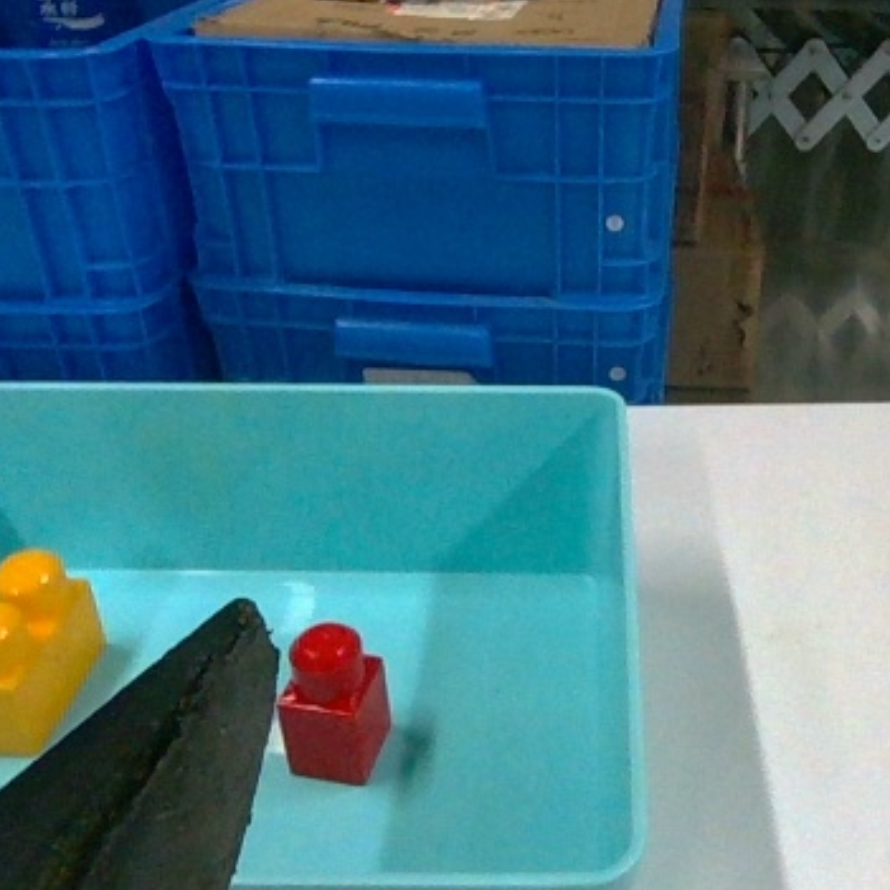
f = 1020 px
Q: Pick the item nearer the photo's right edge: the orange-yellow two-stud brick at (24,650) or the small glossy red plastic block at (333,706)?
A: the small glossy red plastic block
Q: Viewing this image upside down (turned, not mirrored), which side of the orange-yellow two-stud brick at (24,650) is the small glossy red plastic block at (333,706) on, right or left?
A: left
